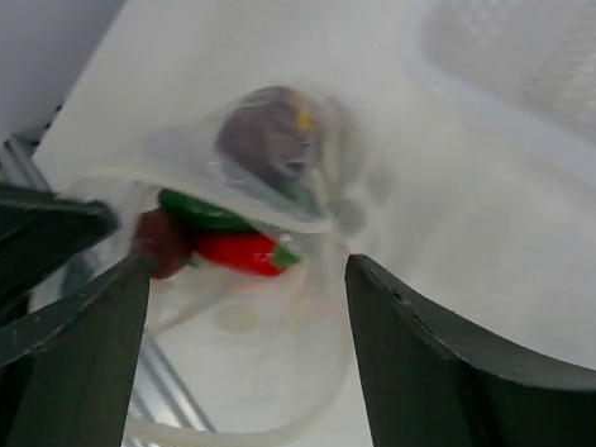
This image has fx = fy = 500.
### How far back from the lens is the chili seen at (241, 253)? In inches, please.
~15.6 in.

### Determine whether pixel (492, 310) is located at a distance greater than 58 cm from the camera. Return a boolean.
False

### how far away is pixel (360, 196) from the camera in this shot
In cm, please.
~38.5 cm.

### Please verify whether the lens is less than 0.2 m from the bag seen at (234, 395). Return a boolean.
False

